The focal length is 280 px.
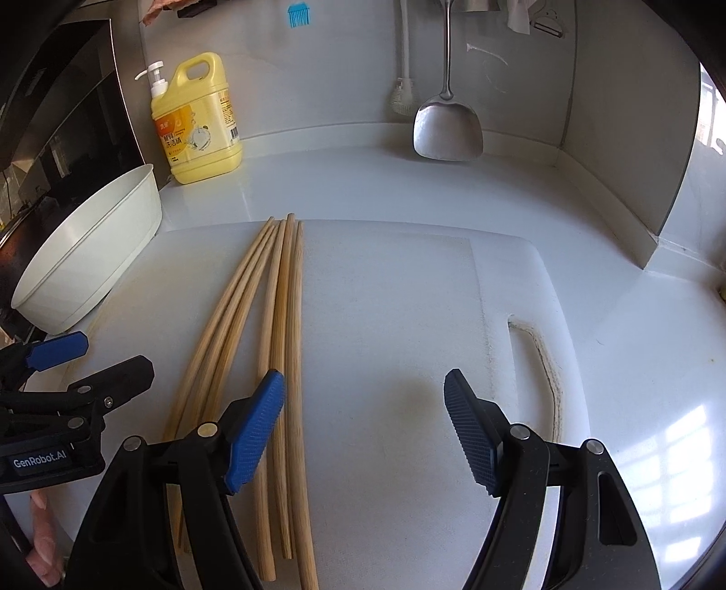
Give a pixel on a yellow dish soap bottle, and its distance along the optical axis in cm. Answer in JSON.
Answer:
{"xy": [200, 123], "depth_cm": 29.6}

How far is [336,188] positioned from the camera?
285 millimetres

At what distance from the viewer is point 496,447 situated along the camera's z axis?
6.6 centimetres

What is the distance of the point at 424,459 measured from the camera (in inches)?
4.19

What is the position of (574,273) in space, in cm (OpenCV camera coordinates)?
(17.8, -3.1, 18.7)

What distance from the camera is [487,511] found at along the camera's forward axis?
0.088 m

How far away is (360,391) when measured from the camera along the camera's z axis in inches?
5.08

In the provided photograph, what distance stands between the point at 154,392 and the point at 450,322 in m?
0.183

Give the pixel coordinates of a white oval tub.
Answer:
(91, 259)

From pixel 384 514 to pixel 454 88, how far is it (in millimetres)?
483

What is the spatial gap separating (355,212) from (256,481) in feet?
0.740

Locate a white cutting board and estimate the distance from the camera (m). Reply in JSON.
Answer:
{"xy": [399, 291], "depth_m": 0.169}

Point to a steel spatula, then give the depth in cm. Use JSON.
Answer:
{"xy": [447, 132], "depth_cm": 29.6}

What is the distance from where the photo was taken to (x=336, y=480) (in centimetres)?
10.2

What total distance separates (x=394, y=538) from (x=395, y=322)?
0.360ft

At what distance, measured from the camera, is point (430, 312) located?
6.20 inches

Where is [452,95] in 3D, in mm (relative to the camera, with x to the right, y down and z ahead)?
(115, -285, 275)

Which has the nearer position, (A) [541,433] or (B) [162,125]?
(A) [541,433]

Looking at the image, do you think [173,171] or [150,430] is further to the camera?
[173,171]

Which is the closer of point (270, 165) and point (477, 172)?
point (477, 172)

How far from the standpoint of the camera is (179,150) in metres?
0.324
